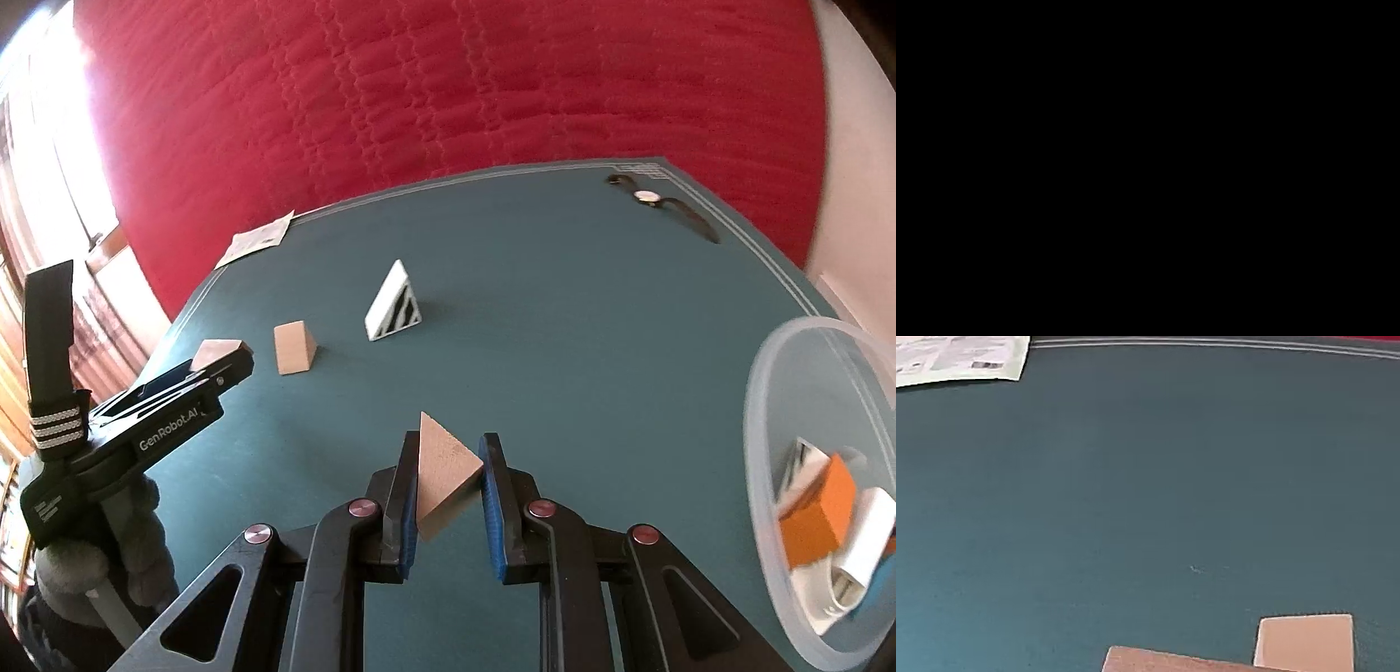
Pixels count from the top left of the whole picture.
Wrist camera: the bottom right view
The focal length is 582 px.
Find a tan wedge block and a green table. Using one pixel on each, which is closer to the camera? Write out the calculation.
Tan wedge block: at (1307, 644), depth ≈ 17.6 cm
Green table: at (1043, 493), depth ≈ 26.2 cm
Compare the depths: 17.6 < 26.2
Answer: tan wedge block
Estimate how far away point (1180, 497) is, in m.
0.27
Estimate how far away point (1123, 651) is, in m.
0.12
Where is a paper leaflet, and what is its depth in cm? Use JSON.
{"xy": [941, 362], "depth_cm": 35.8}
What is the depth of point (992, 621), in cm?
20.2
